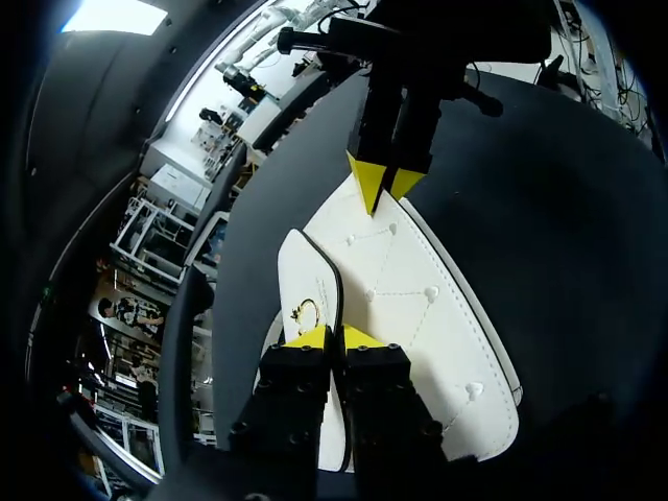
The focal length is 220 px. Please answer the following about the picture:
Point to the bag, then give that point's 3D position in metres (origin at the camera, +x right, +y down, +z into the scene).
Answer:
(418,303), at (0.040, 0.026, 0.098)

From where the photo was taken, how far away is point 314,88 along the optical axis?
113.5 centimetres

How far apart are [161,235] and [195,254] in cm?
232.0

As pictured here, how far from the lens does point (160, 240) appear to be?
9.220 ft

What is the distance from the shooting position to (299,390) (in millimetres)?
67

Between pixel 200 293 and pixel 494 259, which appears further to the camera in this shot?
pixel 200 293

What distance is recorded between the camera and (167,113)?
11.069ft

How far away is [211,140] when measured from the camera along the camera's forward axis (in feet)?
13.553

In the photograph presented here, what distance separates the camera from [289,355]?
0.081 meters

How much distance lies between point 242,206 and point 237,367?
20.50 inches

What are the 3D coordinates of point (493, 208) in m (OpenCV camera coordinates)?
(0.122, -0.031, 0.136)

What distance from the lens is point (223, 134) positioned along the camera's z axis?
13.349 ft

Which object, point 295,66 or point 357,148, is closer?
point 357,148

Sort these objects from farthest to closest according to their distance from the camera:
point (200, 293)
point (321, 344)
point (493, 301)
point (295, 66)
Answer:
point (295, 66) → point (200, 293) → point (493, 301) → point (321, 344)

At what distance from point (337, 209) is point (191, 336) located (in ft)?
3.227

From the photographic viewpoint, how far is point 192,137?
404.0 centimetres

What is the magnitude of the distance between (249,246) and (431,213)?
37.4cm

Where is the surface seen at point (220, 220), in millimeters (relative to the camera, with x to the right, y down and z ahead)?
(-784, -193, 1386)

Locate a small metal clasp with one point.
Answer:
[305,309]
